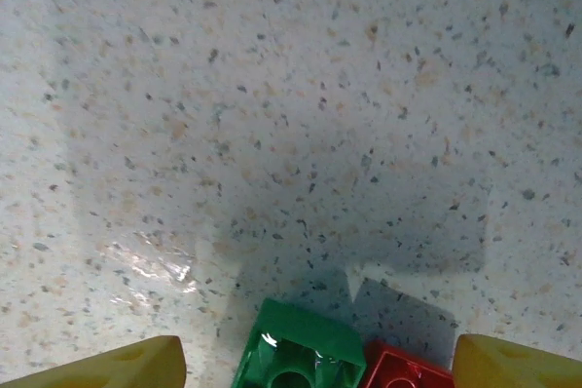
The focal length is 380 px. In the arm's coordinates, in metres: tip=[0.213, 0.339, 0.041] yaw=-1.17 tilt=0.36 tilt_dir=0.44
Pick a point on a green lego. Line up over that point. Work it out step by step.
Green lego: at (302, 368)
Where the gripper would land: (318, 337)
Error right in the picture ≈ -0.004 m
Error up in the picture ≈ -0.008 m
Picture right, in the arm's axes = (cos(yaw), sin(yaw)) = (cos(-1.17), sin(-1.17)) = (0.390, -0.921)
Picture up, in the arm's axes = (-sin(yaw), cos(yaw)) = (0.921, 0.390)
Move = error right * picture right + error up * picture up = -0.004 * (0.390, -0.921) + (-0.008) * (0.921, 0.390) = (-0.009, 0.001) m
Goal = tip + move = (0.213, 0.339) + (-0.009, 0.001) = (0.204, 0.340) m
Length of the move = sqrt((-0.009)^2 + 0.001^2) = 0.009 m
Lined up already (within 0.02 m)? 0.009 < 0.02, so yes
